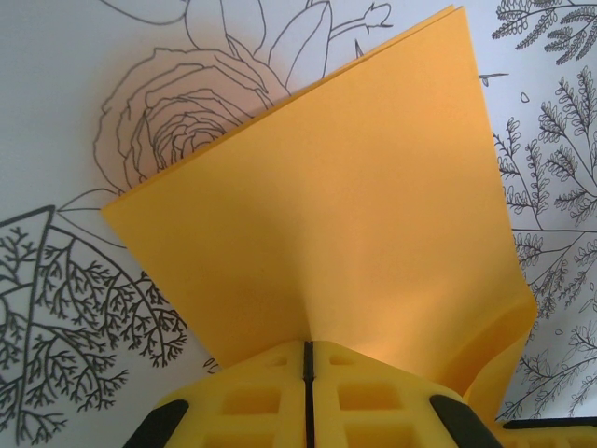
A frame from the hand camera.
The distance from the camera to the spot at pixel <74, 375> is 7.2 centimetres.
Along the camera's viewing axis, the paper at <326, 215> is 8.7 centimetres out.
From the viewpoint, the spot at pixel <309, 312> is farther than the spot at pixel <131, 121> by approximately 2.6 centimetres.
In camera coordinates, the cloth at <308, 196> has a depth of 8.3 centimetres.
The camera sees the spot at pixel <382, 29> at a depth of 8.2 centimetres.
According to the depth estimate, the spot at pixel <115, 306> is 7.2 centimetres from the camera.
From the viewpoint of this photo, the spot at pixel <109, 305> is 7.2 centimetres away.
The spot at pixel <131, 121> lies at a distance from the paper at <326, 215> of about 4.6 centimetres.
